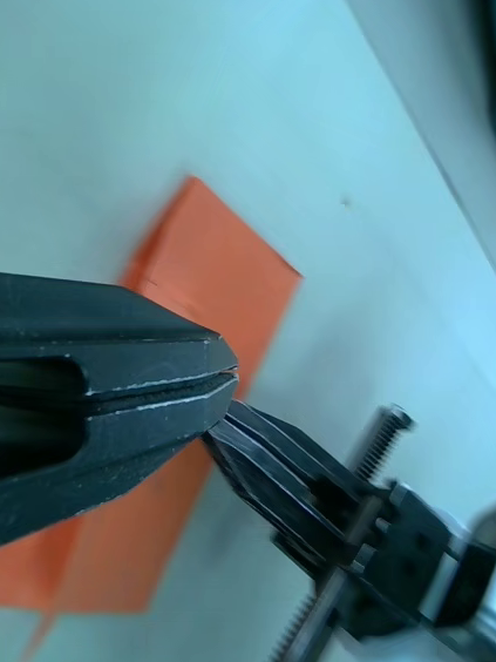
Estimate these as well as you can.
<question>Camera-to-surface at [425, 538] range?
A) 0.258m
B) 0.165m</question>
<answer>B</answer>
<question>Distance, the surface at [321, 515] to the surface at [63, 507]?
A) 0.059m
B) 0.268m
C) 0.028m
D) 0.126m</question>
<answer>D</answer>
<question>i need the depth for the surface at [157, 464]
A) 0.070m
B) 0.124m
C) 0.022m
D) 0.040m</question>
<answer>A</answer>
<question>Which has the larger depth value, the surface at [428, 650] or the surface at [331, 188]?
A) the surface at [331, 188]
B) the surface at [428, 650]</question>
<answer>A</answer>
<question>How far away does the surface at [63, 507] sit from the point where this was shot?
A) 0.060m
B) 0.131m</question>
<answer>A</answer>
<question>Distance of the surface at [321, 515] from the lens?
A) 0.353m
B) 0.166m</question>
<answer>B</answer>
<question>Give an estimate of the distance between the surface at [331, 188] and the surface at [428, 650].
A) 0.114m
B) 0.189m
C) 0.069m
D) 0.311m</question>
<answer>B</answer>
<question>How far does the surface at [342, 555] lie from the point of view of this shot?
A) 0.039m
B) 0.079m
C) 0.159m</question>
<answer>C</answer>
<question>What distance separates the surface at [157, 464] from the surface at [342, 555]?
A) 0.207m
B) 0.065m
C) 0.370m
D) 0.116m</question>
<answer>D</answer>
